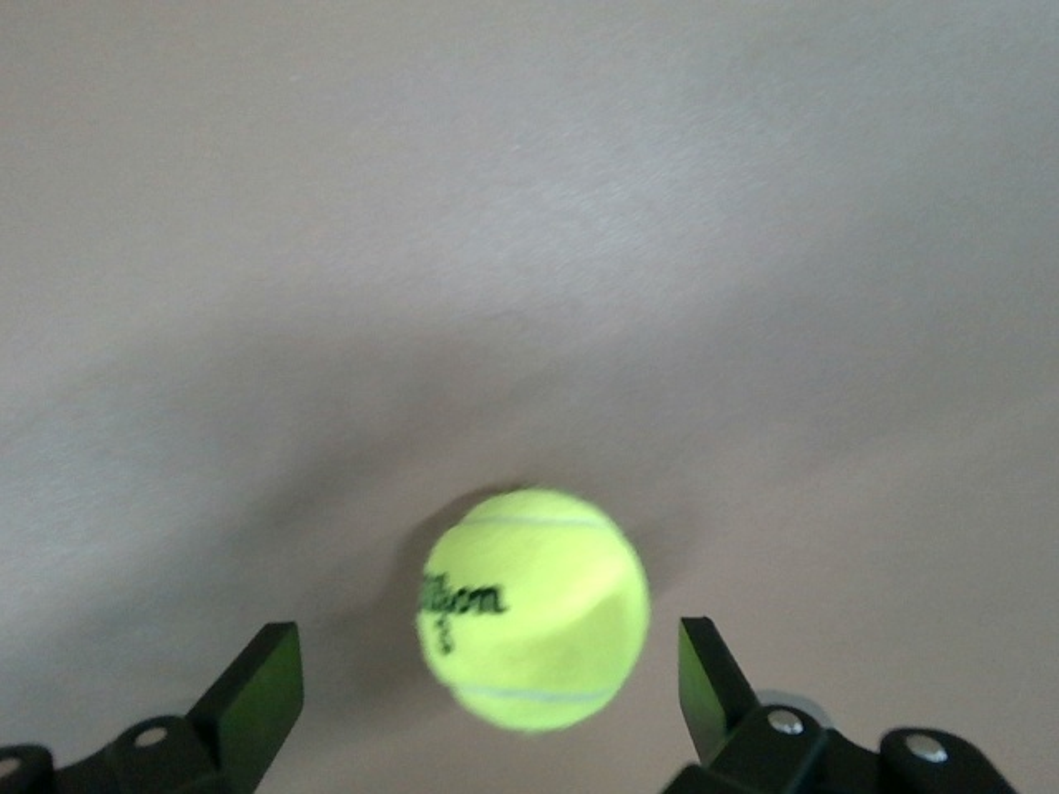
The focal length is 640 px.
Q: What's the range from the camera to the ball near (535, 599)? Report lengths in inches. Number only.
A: 6.7
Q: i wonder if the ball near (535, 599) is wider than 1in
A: yes
